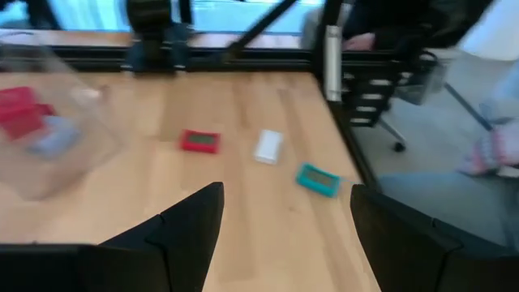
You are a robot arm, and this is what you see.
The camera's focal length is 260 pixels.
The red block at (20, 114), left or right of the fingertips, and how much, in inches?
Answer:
About 13.3 inches to the left, I think.
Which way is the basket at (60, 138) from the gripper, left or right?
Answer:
Left!
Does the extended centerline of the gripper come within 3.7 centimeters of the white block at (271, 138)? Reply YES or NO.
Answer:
NO
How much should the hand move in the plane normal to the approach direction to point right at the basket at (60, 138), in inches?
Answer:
Move 12.7 inches to the left and 2.6 inches down.
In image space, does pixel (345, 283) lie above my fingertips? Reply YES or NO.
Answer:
NO.
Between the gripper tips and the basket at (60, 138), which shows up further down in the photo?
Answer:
In the photo, the gripper tips appear further down.
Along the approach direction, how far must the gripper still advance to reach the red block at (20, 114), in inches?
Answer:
About 9.8 inches along the axis.
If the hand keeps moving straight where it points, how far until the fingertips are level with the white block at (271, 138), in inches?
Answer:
About 13.2 inches along the axis.
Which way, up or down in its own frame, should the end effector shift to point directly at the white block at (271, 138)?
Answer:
You'd move down.
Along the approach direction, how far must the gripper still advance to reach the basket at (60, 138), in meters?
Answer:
About 0.287 meters, forward only.
